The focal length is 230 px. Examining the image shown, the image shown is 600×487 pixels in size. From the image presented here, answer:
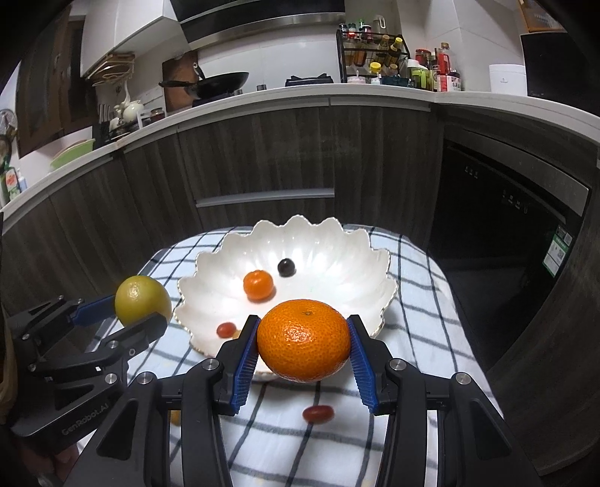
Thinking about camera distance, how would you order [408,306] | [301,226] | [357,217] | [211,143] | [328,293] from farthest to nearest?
[357,217]
[211,143]
[301,226]
[328,293]
[408,306]

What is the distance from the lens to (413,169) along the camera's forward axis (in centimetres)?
73.7

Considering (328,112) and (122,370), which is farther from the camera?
(328,112)

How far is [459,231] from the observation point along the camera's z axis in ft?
2.012

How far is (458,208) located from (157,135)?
45.03 inches

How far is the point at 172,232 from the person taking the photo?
0.997m

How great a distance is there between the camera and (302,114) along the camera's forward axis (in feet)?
2.177

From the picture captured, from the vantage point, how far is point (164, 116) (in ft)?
3.518

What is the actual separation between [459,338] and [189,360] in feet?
1.139

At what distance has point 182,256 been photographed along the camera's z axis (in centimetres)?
44.7

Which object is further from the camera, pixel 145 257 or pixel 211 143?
pixel 145 257

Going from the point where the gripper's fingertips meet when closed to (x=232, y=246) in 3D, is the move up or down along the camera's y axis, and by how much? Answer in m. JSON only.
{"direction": "up", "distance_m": 0.055}

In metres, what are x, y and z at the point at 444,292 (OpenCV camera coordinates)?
(0.212, 0.053, 0.302)

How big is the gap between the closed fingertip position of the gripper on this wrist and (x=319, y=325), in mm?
33

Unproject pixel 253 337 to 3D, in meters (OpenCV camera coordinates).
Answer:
(-0.022, 0.036, 0.097)

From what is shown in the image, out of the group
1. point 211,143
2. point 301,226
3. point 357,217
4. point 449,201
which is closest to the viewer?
point 301,226

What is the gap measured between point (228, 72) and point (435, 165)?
1202 mm

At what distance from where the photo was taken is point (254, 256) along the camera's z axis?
38.3 cm

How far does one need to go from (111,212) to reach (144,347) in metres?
1.036

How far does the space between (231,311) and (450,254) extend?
2.383ft

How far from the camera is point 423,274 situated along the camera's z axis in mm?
335

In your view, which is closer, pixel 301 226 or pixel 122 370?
pixel 122 370

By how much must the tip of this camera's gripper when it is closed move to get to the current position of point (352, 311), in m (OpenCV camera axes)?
(0.062, 0.032, 0.160)

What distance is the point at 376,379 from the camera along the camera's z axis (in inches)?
2.66

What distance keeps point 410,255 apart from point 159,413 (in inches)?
15.86

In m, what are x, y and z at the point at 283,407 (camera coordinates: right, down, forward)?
(-0.021, 0.156, 0.204)

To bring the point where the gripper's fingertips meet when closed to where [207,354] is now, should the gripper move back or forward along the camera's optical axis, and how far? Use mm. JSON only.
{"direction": "forward", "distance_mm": 62}
